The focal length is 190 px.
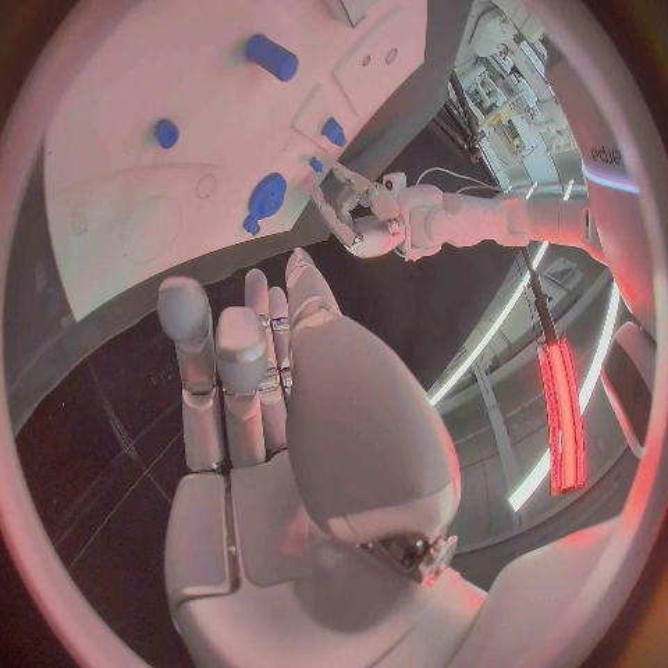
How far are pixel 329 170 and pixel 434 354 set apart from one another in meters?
1.13

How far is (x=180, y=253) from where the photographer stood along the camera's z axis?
17.7 cm

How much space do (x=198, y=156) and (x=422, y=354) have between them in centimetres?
127.8

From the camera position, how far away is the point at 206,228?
0.623 feet

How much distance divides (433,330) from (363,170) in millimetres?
905

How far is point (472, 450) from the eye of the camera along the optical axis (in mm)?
1956

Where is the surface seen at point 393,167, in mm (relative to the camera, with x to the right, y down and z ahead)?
(251, -512, 592)

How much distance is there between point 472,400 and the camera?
232.3 cm

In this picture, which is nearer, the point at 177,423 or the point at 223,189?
the point at 223,189

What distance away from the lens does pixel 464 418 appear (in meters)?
2.34

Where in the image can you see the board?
(125,237)

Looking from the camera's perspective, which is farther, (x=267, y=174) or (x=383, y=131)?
(x=383, y=131)

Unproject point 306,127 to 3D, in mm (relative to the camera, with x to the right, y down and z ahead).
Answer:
(-26, -205, 179)

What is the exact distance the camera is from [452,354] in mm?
1096

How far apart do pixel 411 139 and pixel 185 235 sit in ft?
2.46

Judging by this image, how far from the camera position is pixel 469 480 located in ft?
5.58

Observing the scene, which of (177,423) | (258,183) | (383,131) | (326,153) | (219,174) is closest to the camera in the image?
(219,174)

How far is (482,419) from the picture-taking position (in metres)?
2.05
